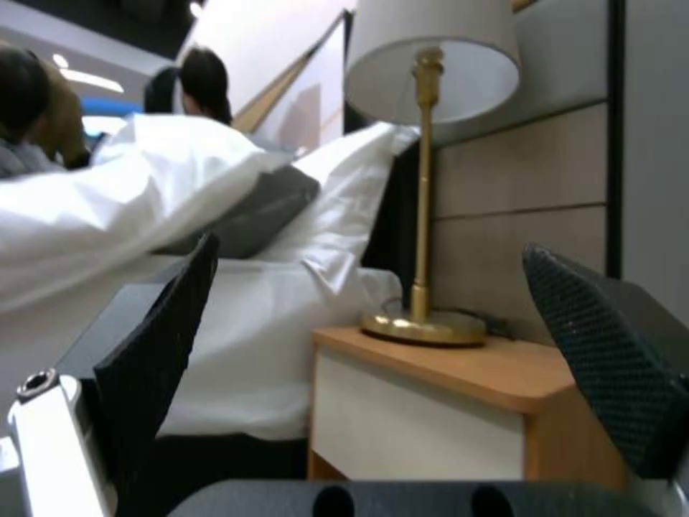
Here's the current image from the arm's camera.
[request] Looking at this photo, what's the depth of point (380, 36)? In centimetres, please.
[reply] 49.6 cm
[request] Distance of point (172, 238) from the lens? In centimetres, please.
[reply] 51.8 cm
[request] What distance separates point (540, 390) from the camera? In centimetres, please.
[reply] 34.8 cm
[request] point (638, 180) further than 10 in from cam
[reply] yes
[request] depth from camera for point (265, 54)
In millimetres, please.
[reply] 1632 mm
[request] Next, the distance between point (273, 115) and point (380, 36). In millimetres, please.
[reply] 1002 mm
